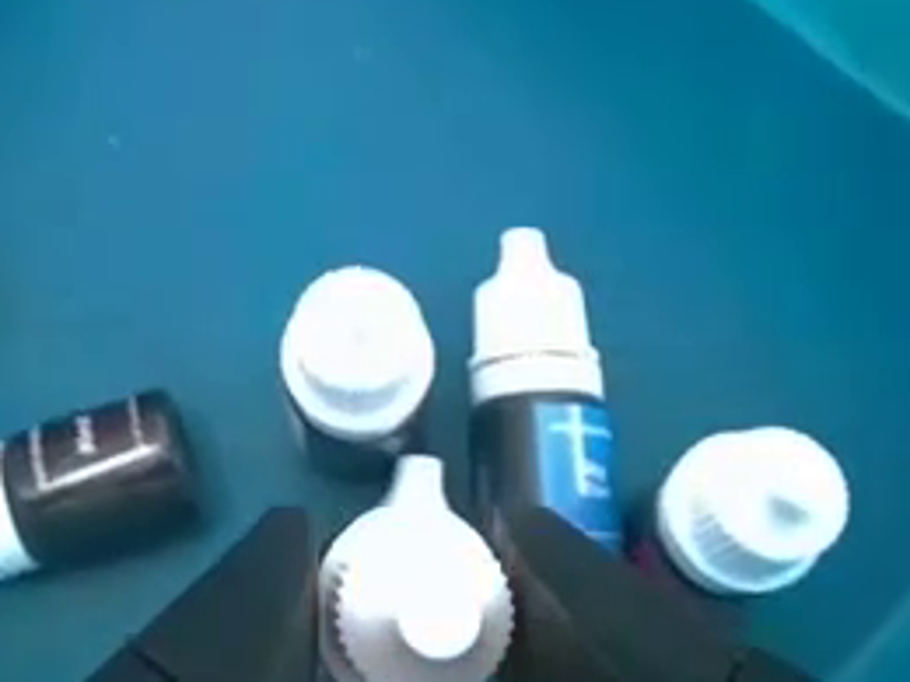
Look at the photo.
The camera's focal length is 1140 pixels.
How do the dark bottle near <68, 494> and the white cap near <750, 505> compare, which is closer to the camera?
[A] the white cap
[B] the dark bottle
[A] the white cap
